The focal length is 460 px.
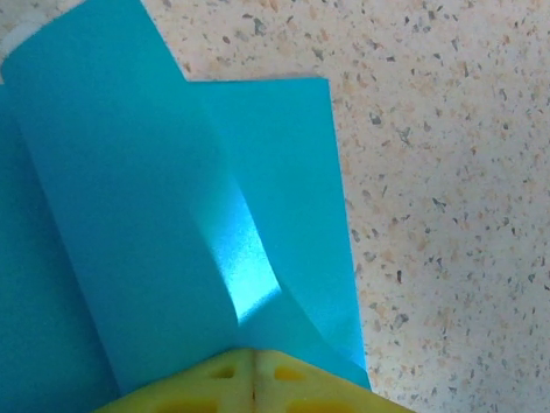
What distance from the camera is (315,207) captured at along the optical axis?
0.346 ft

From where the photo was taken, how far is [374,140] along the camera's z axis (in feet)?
0.391

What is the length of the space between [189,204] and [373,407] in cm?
4.3

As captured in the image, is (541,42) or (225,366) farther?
(541,42)

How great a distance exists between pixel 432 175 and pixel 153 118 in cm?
9.0

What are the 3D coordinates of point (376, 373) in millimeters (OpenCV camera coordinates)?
(26, 44, 119)

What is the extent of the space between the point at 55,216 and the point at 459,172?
11.6cm

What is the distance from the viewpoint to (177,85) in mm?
73

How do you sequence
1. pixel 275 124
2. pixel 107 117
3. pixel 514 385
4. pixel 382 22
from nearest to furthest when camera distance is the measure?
pixel 107 117, pixel 275 124, pixel 382 22, pixel 514 385

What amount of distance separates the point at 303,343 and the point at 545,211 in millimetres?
121

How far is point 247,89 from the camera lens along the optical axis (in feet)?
0.313

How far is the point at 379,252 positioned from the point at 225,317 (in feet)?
0.170

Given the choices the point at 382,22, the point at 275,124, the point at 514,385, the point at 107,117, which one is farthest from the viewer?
the point at 514,385

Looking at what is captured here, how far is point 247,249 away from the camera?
8.6 cm

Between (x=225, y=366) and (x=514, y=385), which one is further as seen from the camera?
(x=514, y=385)

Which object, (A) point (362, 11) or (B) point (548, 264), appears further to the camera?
(B) point (548, 264)

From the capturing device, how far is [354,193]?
115 millimetres

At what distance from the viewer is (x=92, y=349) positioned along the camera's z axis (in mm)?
75

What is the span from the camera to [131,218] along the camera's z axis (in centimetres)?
7.1

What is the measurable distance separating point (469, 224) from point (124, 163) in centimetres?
11.2

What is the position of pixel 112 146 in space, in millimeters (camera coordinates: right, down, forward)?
(-25, -9, 68)

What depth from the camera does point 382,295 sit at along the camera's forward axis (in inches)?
4.75

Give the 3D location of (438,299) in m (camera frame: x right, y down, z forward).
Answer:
(0.048, 0.027, 0.135)
